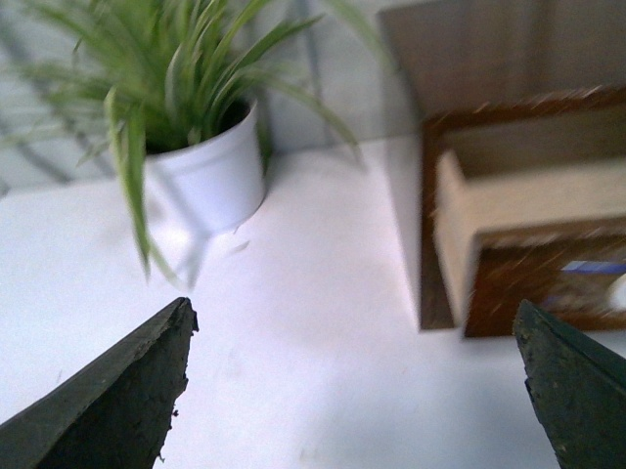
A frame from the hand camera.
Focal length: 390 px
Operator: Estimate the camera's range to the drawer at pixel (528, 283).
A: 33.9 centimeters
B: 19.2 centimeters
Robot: B
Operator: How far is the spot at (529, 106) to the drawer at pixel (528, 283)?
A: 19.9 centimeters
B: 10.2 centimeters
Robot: B
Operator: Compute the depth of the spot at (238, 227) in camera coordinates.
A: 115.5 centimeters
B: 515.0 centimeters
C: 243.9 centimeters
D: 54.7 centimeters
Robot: D
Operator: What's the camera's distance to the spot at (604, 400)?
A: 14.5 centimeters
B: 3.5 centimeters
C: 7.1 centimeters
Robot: C
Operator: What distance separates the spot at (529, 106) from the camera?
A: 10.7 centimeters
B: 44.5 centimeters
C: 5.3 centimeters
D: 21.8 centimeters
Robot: D
